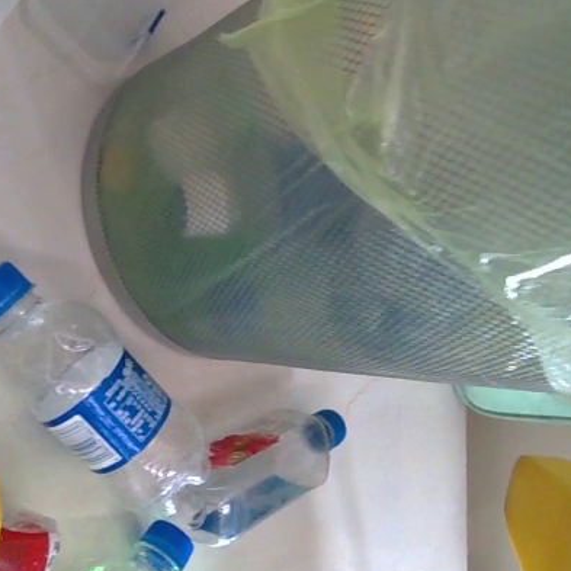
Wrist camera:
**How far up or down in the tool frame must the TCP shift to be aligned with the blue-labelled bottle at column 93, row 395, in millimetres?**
99 down

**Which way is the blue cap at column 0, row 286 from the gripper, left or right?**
left

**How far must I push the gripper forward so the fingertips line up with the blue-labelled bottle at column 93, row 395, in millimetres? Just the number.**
152

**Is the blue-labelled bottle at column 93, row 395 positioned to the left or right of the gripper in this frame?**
left

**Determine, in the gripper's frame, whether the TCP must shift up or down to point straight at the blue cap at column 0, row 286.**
down

